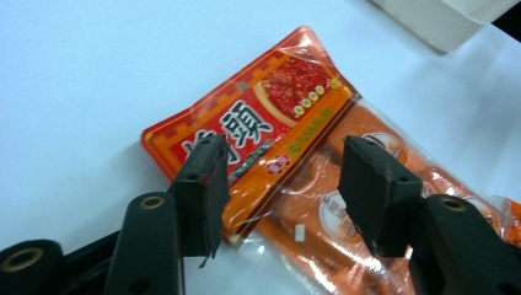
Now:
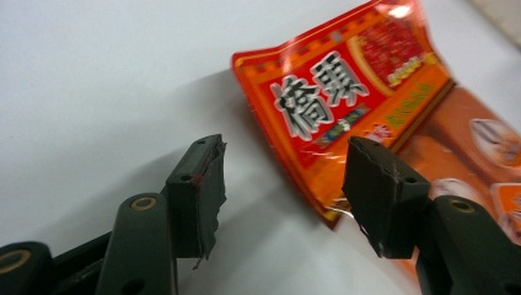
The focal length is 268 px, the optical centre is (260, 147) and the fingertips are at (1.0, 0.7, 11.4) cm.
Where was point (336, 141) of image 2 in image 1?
[240, 177]
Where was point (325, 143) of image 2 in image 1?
[231, 180]
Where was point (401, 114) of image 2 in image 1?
[301, 142]
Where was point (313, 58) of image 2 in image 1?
[222, 110]
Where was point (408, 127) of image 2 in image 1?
[305, 152]
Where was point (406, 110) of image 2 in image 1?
[306, 137]
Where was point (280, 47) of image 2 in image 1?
[190, 108]
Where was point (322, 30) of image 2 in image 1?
[228, 84]
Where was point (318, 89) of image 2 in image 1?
[227, 135]
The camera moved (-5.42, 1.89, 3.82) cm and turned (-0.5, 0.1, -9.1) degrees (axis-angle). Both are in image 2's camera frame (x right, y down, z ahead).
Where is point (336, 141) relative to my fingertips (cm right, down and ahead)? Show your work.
In image 1: (240, 177)
Lens distortion: small
Without the rotation = (240, 177) rotated by (0.5, -0.1, 9.1) degrees = (235, 171)
Shift in x = 235 - 336 = -101 px
Pixels from centre = 235 - 260 = -25 px
Depth = (focal length × move right - pixels from centre × move ahead) / shift = (268 × (-5.42) - (-25) × 3.82) / (-101) = (-1452.56 - (-95.5)) / (-101) = -1357.06 / (-101) = 13.4 cm
Right of the camera = (x - centre x) × depth / focal length = (336 - 260) × 13.4 / 268 = 3.8 cm
Down from the camera = (y - centre y) × depth / focal length = (141 - 147) × 13.4 / 268 = -0.3 cm
Offset = (right, down, depth) - fingertips = (3.8, -0.3, 13.4) - (1.0, 0.7, 11.4) = (2.8, -1.0, 2.0) cm
Between the fingers? no
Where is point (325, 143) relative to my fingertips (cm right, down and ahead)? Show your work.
In image 1: (231, 180)
Lens distortion: small
Without the rotation = (231, 180) rotated by (0.5, -0.1, 9.1) degrees = (226, 173)
Shift in x = 226 - 325 = -99 px
Pixels from centre = 226 - 260 = -34 px
Depth = (focal length × move right - pixels from centre × move ahead) / shift = (268 × (-5.42) - (-34) × 3.82) / (-99) = (-1452.56 - (-129.88)) / (-99) = -1322.68 / (-99) = 13.4 cm
Right of the camera = (x - centre x) × depth / focal length = (325 - 260) × 13.4 / 268 = 3.2 cm
Down from the camera = (y - centre y) × depth / focal length = (143 - 147) × 13.4 / 268 = -0.2 cm
Offset = (right, down, depth) - fingertips = (3.2, -0.2, 13.4) - (1.0, 0.7, 11.4) = (2.2, -0.9, 2.0) cm
Between the fingers? no
